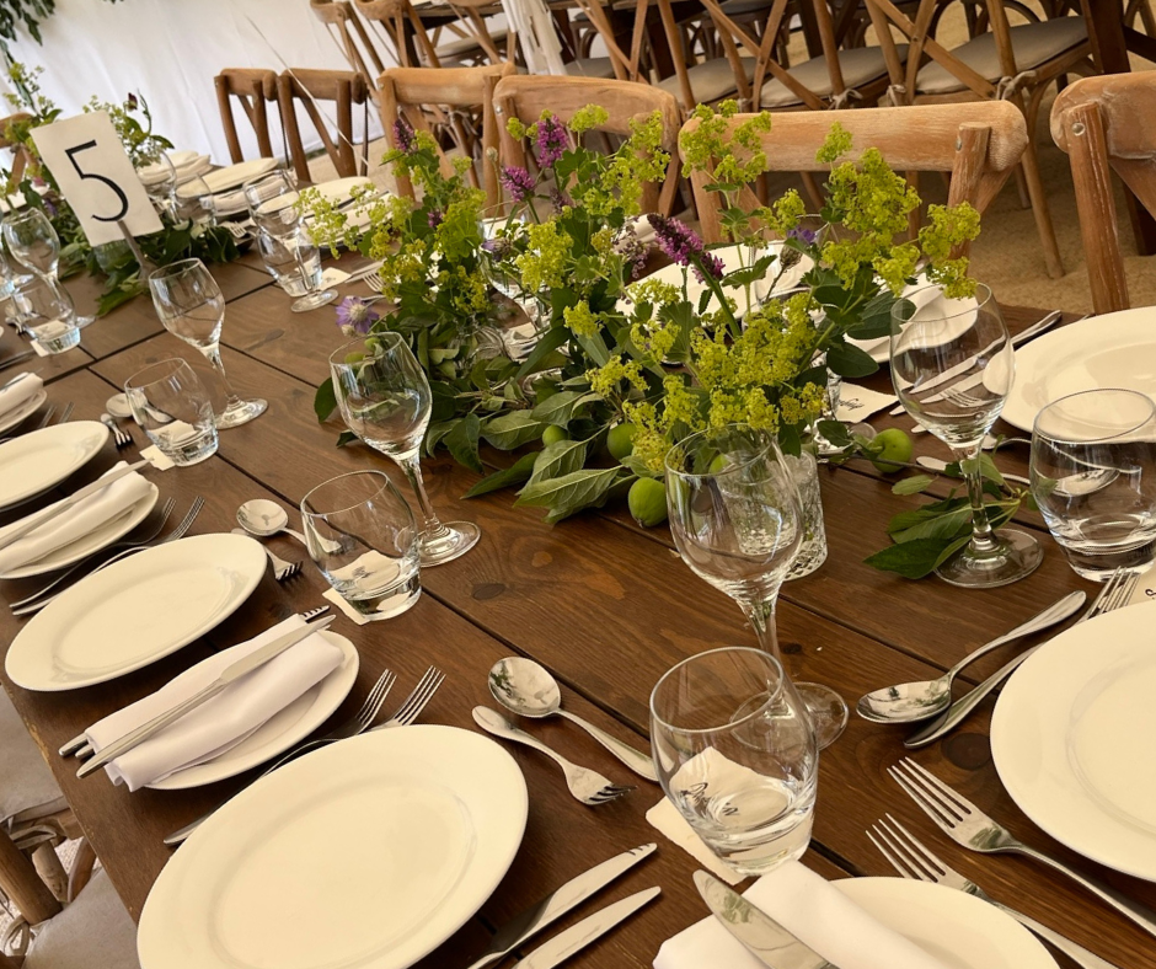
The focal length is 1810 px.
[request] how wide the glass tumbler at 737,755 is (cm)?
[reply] 8.4 cm
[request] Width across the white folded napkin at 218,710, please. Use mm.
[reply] 59 mm
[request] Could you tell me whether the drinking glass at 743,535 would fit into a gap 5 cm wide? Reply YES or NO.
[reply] NO
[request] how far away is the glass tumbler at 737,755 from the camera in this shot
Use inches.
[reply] 36.8 in
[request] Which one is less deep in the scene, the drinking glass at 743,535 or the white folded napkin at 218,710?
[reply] The drinking glass
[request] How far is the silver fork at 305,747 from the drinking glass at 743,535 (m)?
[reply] 0.353 m
